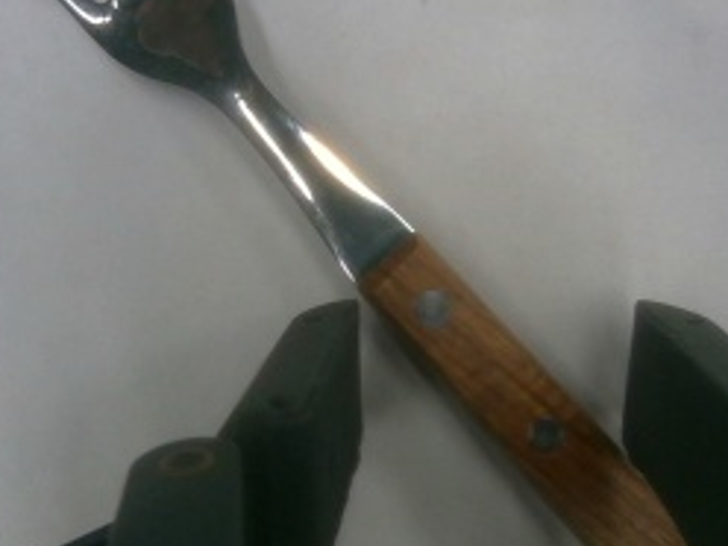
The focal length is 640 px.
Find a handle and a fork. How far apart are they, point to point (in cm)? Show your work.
Handle: pixel (582, 474), depth ≈ 10.2 cm
Fork: pixel (159, 19), depth ≈ 10.4 cm
Difference in the image plane ≈ 10.1 cm
Depth difference = 10.4 − 10.2 = 0.2 cm
Distance = √(difference in the image plane² + depth difference²) = √(10.1² + 0.2²) = 10.1 cm
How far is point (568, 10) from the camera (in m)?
0.110
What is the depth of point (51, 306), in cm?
11.0
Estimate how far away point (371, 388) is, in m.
0.112
